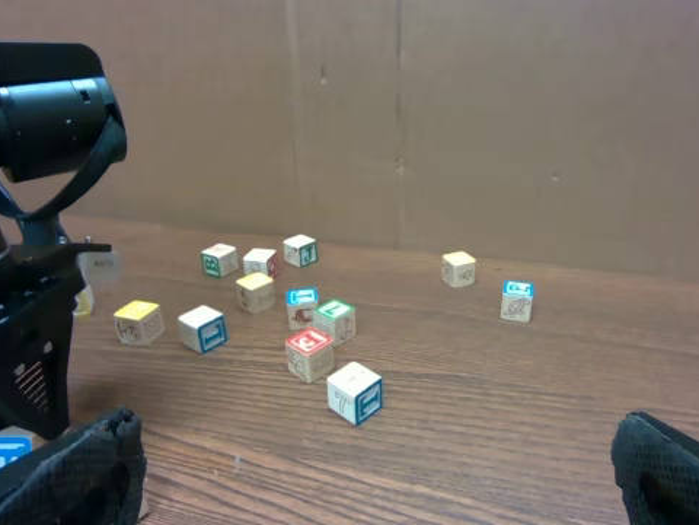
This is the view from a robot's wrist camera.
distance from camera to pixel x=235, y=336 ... 48 cm
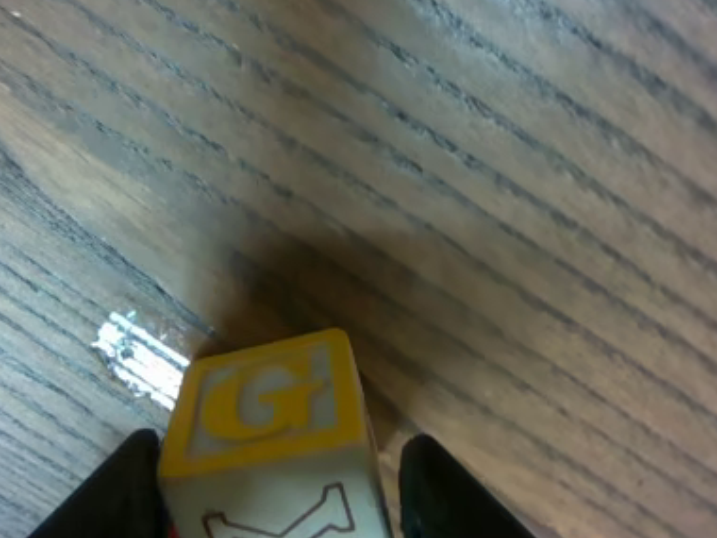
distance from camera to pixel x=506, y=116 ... 10 cm
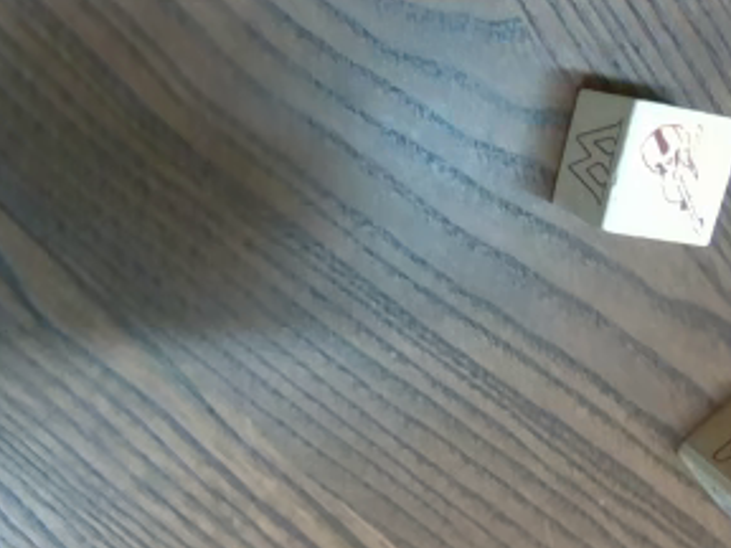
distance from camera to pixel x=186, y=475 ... 22 cm
